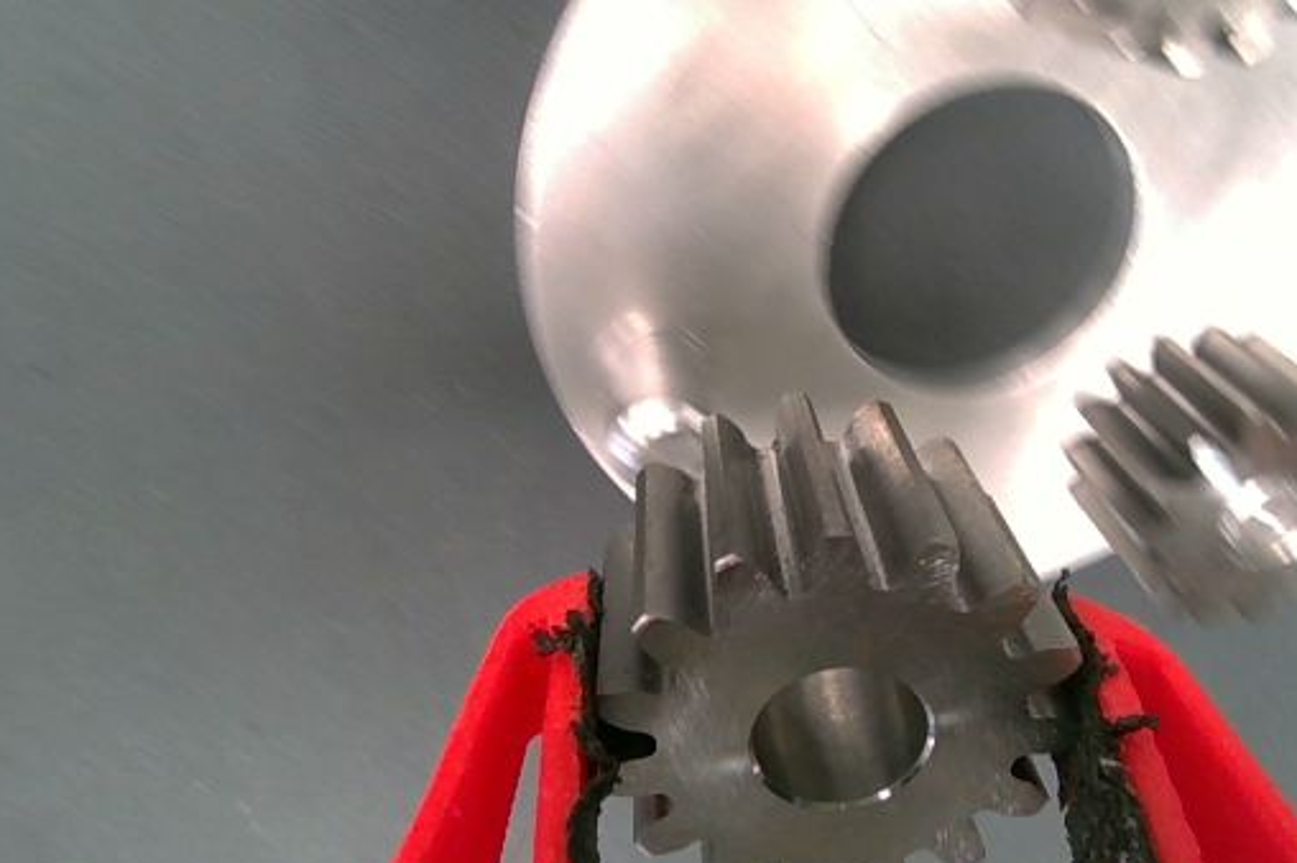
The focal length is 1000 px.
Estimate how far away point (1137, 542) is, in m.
0.148
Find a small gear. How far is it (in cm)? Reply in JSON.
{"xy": [838, 647], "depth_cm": 8.0}
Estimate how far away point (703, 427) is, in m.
0.096
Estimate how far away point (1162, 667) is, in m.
0.080
